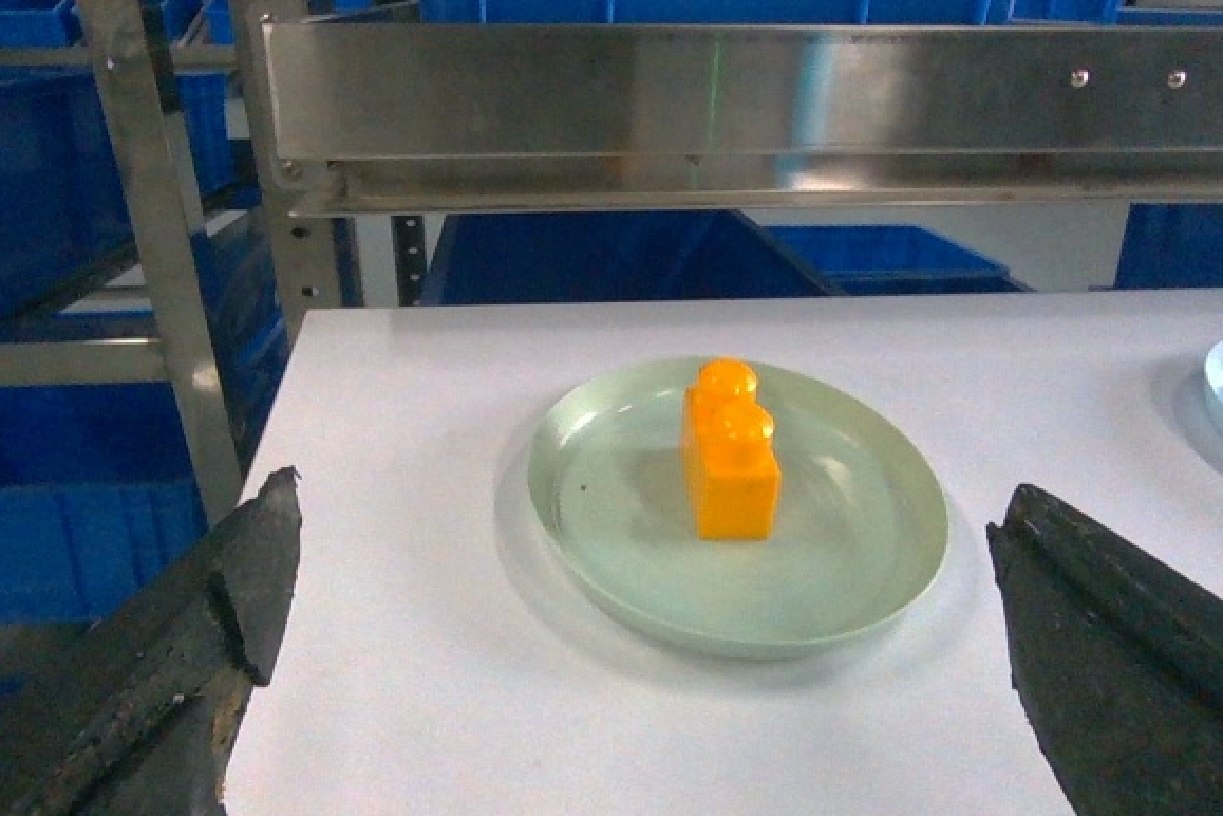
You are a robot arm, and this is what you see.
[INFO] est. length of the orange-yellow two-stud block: 75 millimetres
